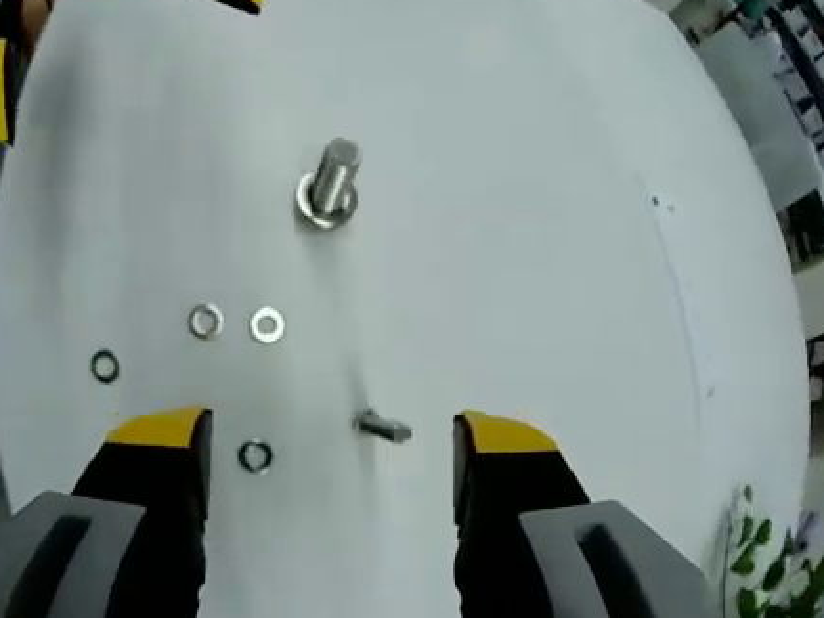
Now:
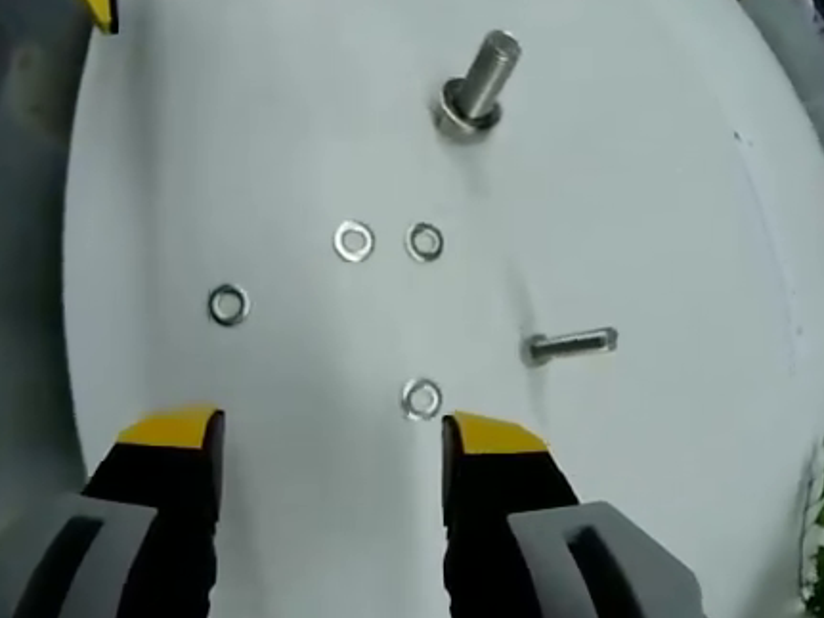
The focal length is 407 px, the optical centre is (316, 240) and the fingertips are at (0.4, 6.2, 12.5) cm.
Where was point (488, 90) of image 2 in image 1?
[337, 191]
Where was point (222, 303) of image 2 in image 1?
[102, 364]
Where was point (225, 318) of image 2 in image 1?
[104, 376]
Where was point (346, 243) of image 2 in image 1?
[200, 322]
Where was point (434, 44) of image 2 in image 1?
[314, 129]
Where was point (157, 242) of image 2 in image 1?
[58, 309]
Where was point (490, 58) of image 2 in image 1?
[333, 164]
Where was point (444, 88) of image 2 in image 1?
[303, 183]
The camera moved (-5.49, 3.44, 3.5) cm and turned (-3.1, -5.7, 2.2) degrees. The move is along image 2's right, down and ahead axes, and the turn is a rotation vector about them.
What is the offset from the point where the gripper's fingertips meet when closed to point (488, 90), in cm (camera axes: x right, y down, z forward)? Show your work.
Same point in image 1: (337, 191)
Lens distortion: too large to triangulate
Depth: about 17.4 cm
Right of the camera: about 8.3 cm
Down from the camera: about -7.2 cm
Offset = (right, down, depth) - fingertips = (8.3, -7.2, 17.4) - (0.4, 6.2, 12.5) = (7.9, -13.4, 4.9) cm
Is that point where the fingertips would close? no
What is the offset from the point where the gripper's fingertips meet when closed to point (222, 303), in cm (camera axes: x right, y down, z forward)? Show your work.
Same point in image 1: (102, 364)
Lens distortion: too large to triangulate
Depth: about 17.9 cm
Right of the camera = (x - centre x) * depth / focal length = (222 - 316) * 17.9 / 407 = -4.1 cm
Down from the camera = (y - centre y) * depth / focal length = (303 - 240) * 17.9 / 407 = 2.8 cm
Offset = (right, down, depth) - fingertips = (-4.1, 2.8, 17.9) - (0.4, 6.2, 12.5) = (-4.5, -3.4, 5.4) cm
Is that point where the fingertips would close? no
